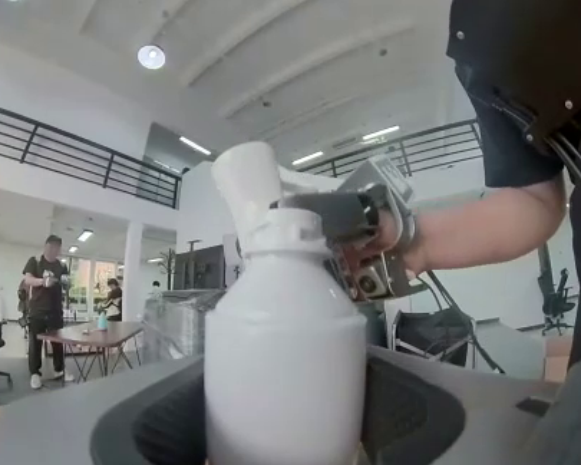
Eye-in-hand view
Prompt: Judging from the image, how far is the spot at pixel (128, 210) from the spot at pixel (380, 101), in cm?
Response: approx. 907.8 centimetres

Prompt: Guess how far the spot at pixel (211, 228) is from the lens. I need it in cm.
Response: approx. 482.7 centimetres

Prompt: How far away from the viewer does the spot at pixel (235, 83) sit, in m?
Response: approx. 6.422 metres

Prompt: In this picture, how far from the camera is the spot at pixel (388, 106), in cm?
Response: approx. 756.0 centimetres

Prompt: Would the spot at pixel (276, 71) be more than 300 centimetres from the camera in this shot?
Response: yes

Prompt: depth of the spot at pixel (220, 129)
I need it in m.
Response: approx. 7.686 metres

